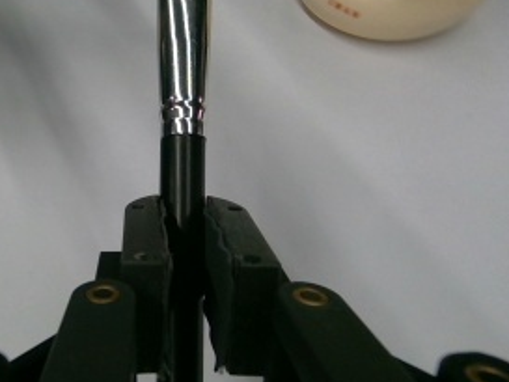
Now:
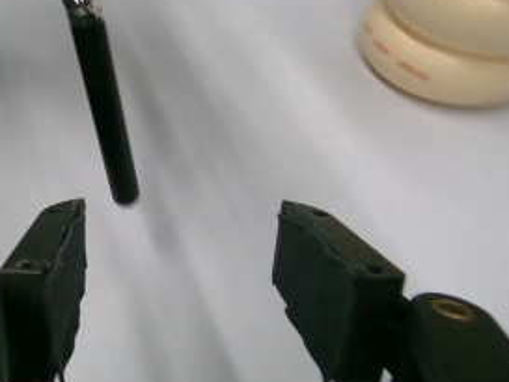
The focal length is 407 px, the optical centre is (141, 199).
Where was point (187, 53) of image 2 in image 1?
[117, 11]
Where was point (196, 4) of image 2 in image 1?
out of view
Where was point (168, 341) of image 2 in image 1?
hidden
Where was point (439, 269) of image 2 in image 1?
[376, 210]
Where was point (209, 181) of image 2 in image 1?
[148, 147]
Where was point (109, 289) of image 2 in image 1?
[55, 270]
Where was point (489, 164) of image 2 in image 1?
[423, 99]
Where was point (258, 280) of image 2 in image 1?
hidden
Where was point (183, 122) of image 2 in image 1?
[118, 87]
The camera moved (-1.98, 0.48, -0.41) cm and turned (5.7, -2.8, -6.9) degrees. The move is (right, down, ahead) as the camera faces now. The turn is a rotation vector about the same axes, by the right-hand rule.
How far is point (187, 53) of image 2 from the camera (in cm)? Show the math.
Same point in image 1: (117, 11)
Lens distortion: small
With the camera's turn undone = (117, 11) rotated by (-5.7, 2.8, 6.9) degrees = (157, 58)
Parallax in x = 157 − 187 = -30 px
Pixels from centre = 157 − 141 = 16 px
Depth = (focal length × move right − pixels from centre × move ahead) ÷ parallax = (407 × (-1.98) − 16 × (-0.41)) ÷ (-30) = (-805.86 − (-6.56)) ÷ (-30) = -799.3 ÷ (-30) = 26.6 cm
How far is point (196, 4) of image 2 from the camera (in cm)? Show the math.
Same point in image 1: out of view, so can't triangulate
Depth ≈ 29.5 cm
